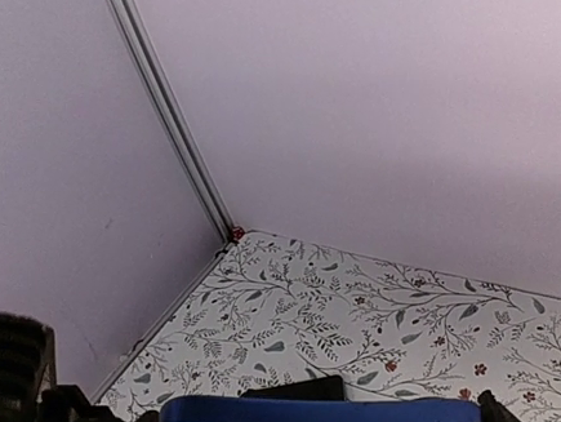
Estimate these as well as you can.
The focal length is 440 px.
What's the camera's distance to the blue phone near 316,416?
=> 7.8 cm
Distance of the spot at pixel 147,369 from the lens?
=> 66.4 cm
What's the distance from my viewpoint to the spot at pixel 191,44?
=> 62.9 cm
